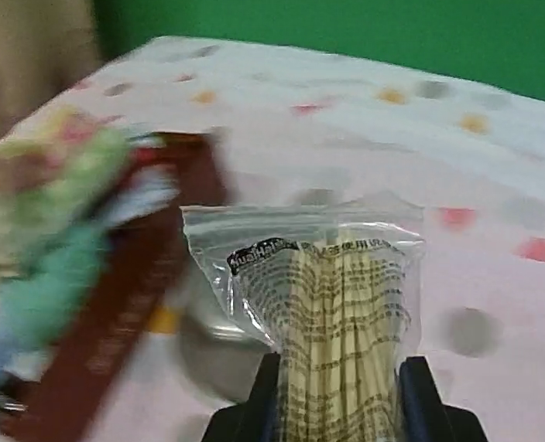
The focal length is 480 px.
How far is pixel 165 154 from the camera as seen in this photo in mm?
330

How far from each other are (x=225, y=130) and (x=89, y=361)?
253 mm

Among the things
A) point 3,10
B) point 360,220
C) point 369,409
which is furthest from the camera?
point 3,10

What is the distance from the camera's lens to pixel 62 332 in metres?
0.220

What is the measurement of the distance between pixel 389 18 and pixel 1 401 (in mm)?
453

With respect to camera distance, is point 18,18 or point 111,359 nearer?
point 111,359

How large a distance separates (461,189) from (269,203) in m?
0.135

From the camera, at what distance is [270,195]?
0.344m

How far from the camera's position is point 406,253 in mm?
144

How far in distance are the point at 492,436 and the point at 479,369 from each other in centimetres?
3.7

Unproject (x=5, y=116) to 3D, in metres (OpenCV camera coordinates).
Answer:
(-0.408, -0.158, 0.626)

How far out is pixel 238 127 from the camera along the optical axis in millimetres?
427

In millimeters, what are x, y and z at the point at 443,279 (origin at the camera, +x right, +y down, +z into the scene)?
(97, 33, 258)

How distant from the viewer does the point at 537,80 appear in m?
0.369

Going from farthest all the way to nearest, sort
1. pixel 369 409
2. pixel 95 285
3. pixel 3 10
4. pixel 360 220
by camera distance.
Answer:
pixel 3 10 > pixel 95 285 > pixel 360 220 > pixel 369 409

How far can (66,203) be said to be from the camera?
0.263 metres

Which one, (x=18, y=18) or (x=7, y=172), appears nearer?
(x=7, y=172)

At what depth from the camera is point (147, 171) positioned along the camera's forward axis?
12.57 inches

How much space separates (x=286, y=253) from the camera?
5.76 inches

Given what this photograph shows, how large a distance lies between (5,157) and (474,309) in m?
0.283

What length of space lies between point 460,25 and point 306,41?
0.189 m

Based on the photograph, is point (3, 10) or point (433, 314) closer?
point (433, 314)

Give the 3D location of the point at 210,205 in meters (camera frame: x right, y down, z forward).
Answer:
(-0.043, -0.011, 0.325)
